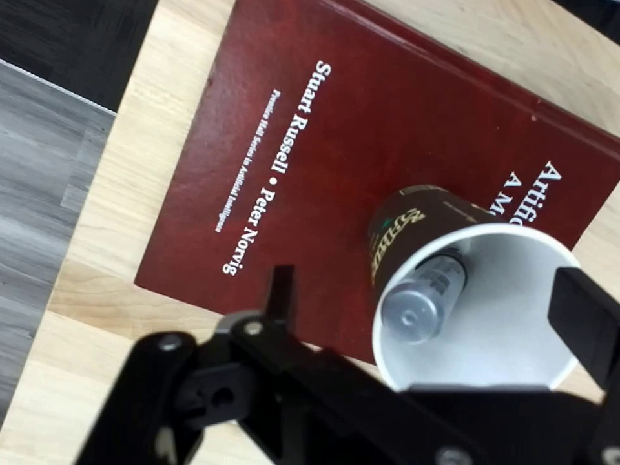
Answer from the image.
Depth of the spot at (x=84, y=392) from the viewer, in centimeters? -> 35.1 centimeters
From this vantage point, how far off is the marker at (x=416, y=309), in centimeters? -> 15.3 centimeters
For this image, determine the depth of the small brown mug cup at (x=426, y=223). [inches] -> 7.8 inches
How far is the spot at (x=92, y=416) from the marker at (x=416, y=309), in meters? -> 0.304 meters
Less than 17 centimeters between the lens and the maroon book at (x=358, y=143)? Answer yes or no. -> No
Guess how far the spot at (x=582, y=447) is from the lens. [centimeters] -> 7.2 centimeters
